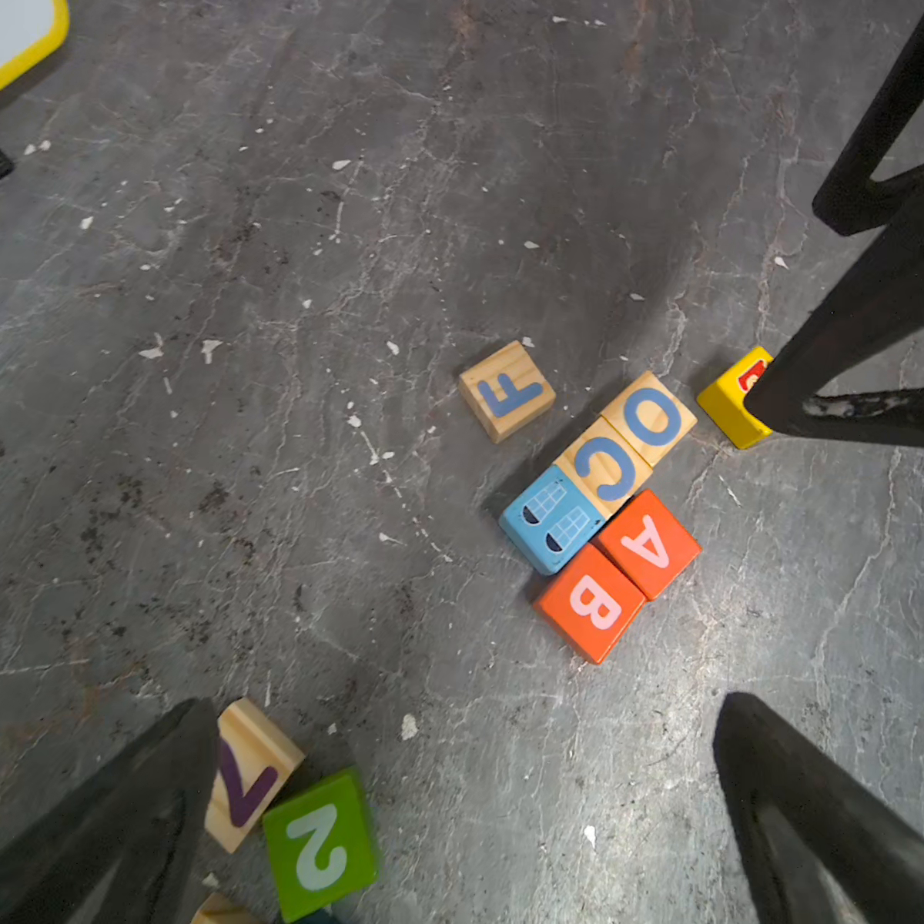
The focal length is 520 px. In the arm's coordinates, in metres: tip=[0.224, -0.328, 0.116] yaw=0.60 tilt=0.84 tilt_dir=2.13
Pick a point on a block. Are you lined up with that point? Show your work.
Block: pixel (649, 544)
Where the gripper would land if it went straight down: (454, 695)
Error right in the picture ≈ 0.073 m
Error up in the picture ≈ 0.050 m
Picture right, in the arm's axes = (cos(yaw), sin(yaw)) = (cos(0.60), sin(0.60)) = (0.825, 0.565)
Picture up, in the arm's axes = (-sin(yaw), cos(yaw)) = (-0.565, 0.825)
Move = error right × picture right + error up × picture up = 0.073 × (0.825, 0.565) + 0.050 × (-0.565, 0.825) = (0.032, 0.082) m
Target = tip + move = (0.224, -0.328) + (0.032, 0.082) = (0.256, -0.246) m
Length of the move = √(0.032² + 0.082²) = 0.088 m
Lined up (within 0.02 m)? 0.088 ≥ 0.02, so no
